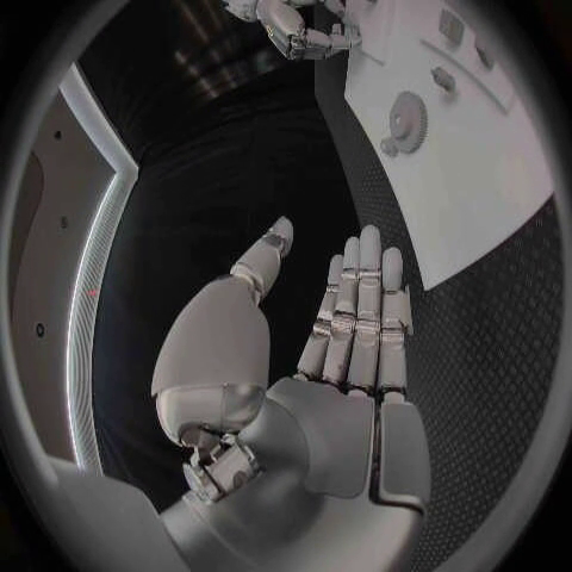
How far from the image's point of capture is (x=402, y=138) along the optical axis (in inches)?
5.06

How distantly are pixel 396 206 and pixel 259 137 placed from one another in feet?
3.415

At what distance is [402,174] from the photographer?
0.164m

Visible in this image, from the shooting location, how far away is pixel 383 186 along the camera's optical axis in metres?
0.219

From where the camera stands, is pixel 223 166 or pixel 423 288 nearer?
pixel 423 288

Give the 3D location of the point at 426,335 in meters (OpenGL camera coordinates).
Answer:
(0.168, -0.048, -0.155)

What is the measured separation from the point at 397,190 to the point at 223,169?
38.40 inches

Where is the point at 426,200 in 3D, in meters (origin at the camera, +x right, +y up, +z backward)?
(0.150, 0.076, -0.132)

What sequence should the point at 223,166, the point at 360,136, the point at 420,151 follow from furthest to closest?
the point at 223,166 → the point at 360,136 → the point at 420,151

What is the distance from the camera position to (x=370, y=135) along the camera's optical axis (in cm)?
21.6

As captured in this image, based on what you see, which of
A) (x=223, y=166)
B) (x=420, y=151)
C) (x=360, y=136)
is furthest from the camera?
(x=223, y=166)

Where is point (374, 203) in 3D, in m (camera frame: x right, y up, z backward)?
(0.155, 0.121, -0.257)

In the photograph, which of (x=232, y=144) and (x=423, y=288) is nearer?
(x=423, y=288)

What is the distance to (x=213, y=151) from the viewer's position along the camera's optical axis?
2.934 ft

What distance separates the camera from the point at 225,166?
0.858 meters

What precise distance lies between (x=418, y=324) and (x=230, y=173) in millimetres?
1014

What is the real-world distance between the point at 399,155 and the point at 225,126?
1.270 m

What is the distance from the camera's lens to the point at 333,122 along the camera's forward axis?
388 mm

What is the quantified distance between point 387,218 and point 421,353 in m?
0.166

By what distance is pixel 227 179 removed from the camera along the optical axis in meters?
0.823

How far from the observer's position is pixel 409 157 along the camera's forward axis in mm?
141

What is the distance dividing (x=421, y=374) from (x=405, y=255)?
131 mm

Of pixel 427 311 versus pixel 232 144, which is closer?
pixel 427 311
